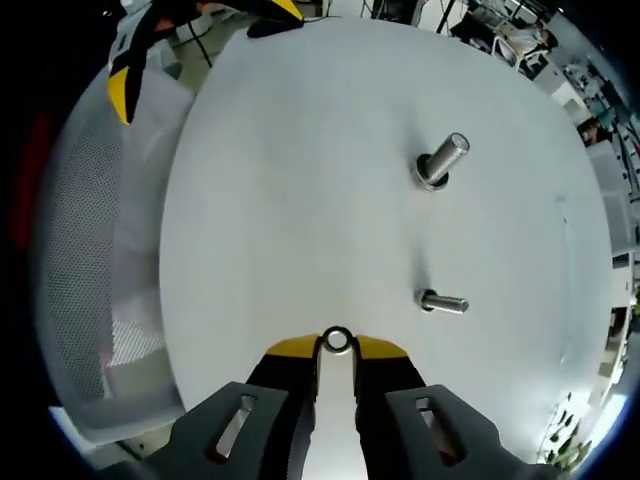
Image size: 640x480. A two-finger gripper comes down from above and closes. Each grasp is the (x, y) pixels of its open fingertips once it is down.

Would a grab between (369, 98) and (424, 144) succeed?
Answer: No

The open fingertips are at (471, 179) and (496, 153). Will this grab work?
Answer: No

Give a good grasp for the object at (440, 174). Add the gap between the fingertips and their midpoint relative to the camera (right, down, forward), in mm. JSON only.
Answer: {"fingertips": [[414, 134], [469, 190]], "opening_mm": 67, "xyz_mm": [95, -70, 149]}

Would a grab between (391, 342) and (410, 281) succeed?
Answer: No

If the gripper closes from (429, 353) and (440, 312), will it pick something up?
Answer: No

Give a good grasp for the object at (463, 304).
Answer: [[438, 323], [446, 283]]

